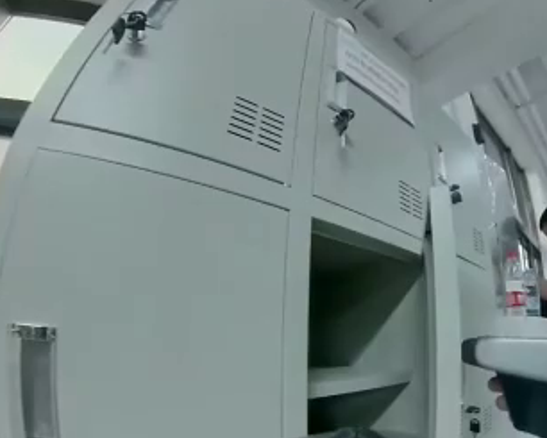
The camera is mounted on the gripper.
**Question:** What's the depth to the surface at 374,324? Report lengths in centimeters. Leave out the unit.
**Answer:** 50.8

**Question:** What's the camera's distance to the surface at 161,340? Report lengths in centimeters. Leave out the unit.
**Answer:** 21.8

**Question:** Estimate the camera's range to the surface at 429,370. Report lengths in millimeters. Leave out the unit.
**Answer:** 355

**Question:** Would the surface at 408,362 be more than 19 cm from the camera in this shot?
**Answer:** yes

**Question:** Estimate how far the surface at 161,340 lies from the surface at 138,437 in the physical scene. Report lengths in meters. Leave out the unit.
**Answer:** 0.085

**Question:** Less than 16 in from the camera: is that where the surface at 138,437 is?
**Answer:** yes

